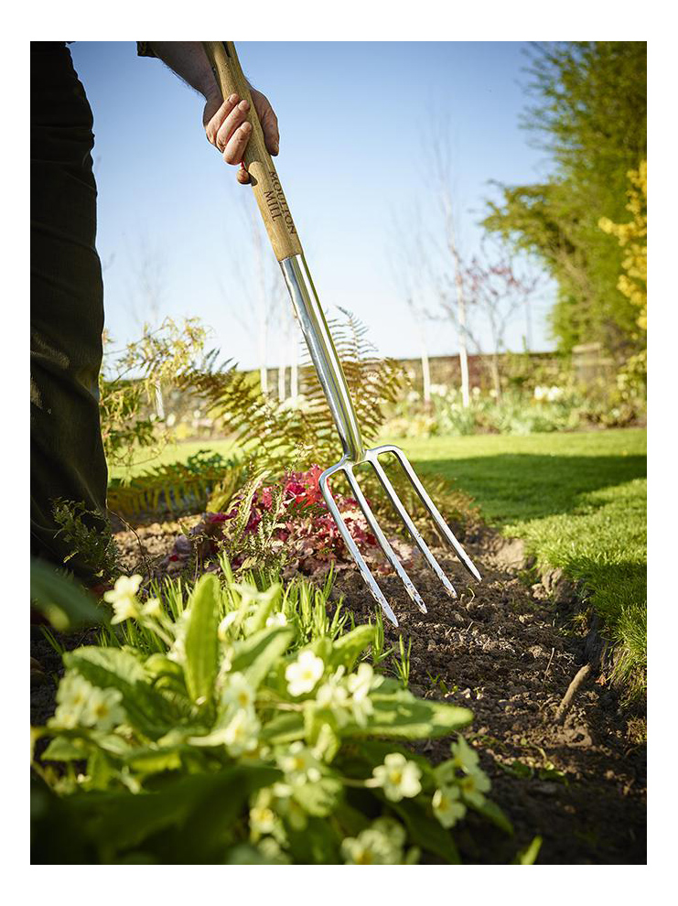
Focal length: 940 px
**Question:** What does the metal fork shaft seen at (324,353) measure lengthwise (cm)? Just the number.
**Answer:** 29

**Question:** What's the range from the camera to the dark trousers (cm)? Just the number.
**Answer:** 125

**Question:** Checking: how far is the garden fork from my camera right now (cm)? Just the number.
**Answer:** 127

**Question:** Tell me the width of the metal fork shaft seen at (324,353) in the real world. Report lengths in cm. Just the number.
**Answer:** 3

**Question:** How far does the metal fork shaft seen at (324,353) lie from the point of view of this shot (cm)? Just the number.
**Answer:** 127

